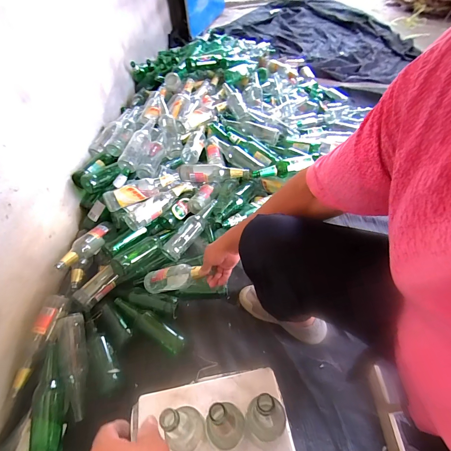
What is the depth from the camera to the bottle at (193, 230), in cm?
100.5
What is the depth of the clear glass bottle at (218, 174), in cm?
110.1
